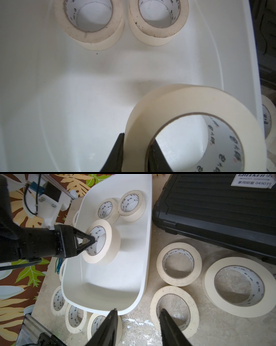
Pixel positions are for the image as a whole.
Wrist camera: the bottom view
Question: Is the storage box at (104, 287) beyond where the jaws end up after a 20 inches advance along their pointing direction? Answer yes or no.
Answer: No

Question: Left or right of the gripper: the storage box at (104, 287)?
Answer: left

